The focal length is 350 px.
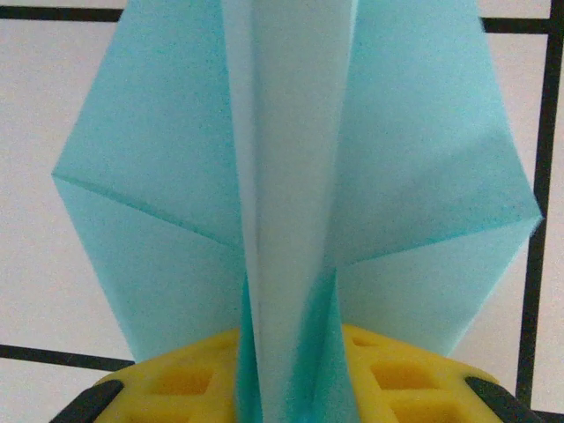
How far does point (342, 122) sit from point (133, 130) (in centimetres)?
5.7

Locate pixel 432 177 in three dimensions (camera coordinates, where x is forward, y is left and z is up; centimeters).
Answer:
(8.9, -3.9, 1.0)

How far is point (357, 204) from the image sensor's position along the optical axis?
0.296 feet

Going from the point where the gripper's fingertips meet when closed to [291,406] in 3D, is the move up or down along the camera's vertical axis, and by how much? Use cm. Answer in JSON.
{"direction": "down", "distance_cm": 1.7}

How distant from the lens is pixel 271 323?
84 millimetres

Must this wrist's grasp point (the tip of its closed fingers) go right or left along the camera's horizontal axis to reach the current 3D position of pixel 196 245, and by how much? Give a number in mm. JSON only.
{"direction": "left", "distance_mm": 24}

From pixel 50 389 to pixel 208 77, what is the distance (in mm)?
102

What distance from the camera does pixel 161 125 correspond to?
0.09 m

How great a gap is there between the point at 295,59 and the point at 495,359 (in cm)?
9.1

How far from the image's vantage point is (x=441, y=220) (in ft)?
0.29

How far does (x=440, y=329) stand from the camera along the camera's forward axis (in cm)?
9.0

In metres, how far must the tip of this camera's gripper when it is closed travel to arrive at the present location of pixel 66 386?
0.07

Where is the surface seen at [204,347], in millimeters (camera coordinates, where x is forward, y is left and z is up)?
(76, 17, -29)

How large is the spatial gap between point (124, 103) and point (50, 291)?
0.06 meters

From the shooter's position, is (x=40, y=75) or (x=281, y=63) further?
(x=40, y=75)

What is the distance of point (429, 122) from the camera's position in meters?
0.09

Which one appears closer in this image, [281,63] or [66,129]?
[281,63]

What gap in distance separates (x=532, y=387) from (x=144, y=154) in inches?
4.68

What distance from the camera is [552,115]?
0.09 metres

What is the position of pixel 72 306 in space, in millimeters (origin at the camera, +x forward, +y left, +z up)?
(101, 61, -27)

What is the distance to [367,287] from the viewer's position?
0.292ft

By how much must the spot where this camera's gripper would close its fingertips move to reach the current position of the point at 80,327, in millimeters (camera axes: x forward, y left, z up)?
(8, 61, 2)

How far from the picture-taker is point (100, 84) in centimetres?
9.8
